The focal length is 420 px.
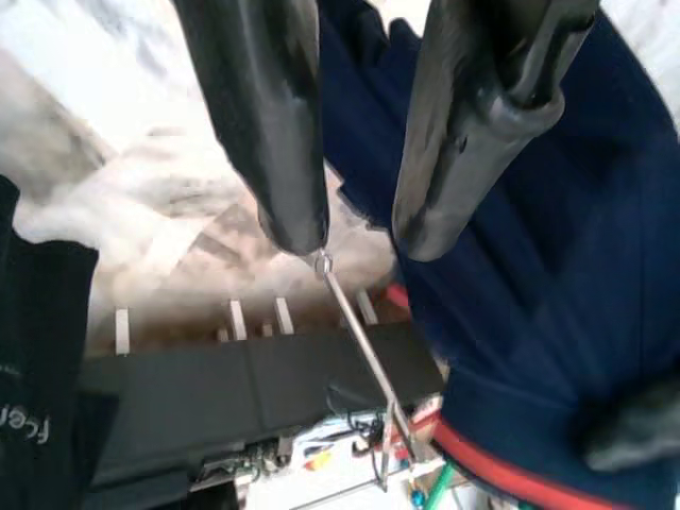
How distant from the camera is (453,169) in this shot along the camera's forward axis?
70mm

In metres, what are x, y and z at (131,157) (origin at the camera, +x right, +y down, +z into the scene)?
(-0.473, -0.234, 0.946)

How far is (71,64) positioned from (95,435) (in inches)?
27.86

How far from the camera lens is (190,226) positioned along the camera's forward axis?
47.23 inches

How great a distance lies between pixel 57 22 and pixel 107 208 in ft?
1.48

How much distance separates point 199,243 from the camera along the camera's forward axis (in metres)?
1.28

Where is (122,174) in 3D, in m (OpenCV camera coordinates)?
(-0.506, -0.201, 0.973)

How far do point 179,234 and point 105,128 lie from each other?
393 millimetres

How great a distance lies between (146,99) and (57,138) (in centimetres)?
20.1

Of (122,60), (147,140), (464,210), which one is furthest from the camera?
(147,140)

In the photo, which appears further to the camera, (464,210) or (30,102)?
(30,102)

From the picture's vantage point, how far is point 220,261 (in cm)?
139.0

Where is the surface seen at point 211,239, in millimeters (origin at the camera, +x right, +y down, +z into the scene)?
(-392, -67, 1281)

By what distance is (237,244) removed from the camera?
1.34 metres

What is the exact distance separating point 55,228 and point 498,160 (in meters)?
1.22

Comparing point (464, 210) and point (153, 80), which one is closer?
point (464, 210)

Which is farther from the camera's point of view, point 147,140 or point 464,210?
point 147,140

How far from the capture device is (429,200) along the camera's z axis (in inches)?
3.03

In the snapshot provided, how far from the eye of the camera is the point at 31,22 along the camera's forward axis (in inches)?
26.94

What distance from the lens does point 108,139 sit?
89.3cm

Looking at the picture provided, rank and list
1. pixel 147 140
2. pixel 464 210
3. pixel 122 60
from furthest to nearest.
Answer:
pixel 147 140 > pixel 122 60 > pixel 464 210

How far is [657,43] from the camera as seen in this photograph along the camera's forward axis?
46.74 inches

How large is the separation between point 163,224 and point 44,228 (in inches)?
10.77
